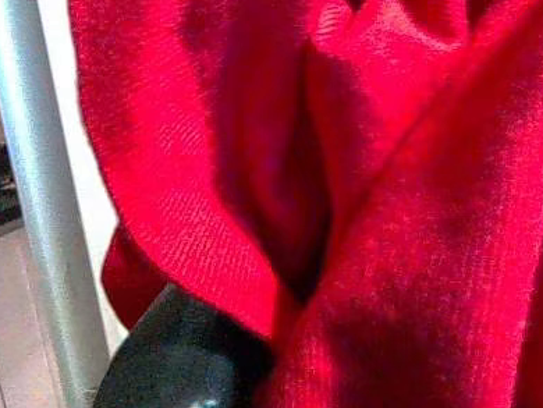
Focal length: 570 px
I want to know how far the surface at (x=451, y=107) is from the camera.

About 60 millimetres.

Please report the distance between the lens and the surface at (x=194, y=156).

Its depth is about 64 millimetres.

Camera distance of the surface at (x=238, y=42)?

Approximately 61 millimetres.

The surface at (x=320, y=114) is how far from the surface at (x=238, y=42)?

The distance is about 12 millimetres.

Quick one: depth of the surface at (x=192, y=50)?

Roughly 61 millimetres.

Estimate the distance from the camera to the surface at (x=262, y=25).

60 millimetres from the camera.

Tell me the distance from the viewpoint to the surface at (x=481, y=64).

60 millimetres from the camera.

